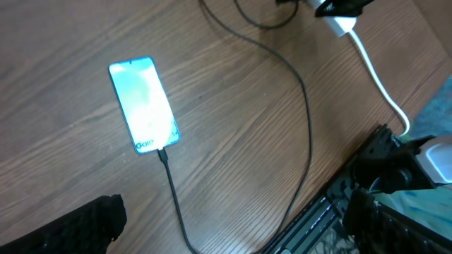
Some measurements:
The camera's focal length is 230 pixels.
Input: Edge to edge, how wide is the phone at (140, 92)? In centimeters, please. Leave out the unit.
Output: 7.4
